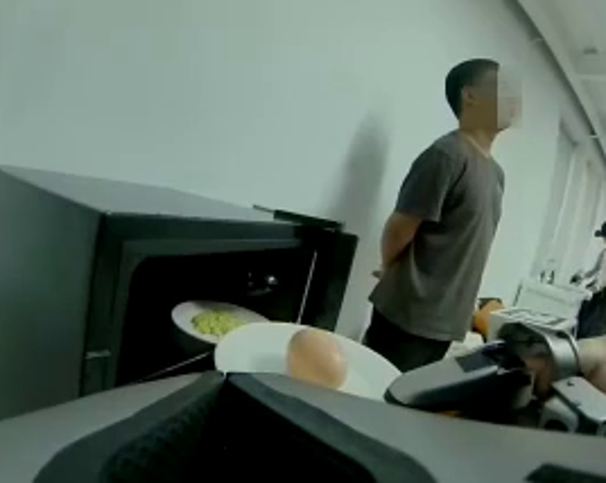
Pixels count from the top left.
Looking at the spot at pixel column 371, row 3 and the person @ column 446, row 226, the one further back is the spot at pixel column 371, row 3.
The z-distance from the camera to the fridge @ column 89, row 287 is 21.9 cm.
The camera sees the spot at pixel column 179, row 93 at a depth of 92.5 cm.
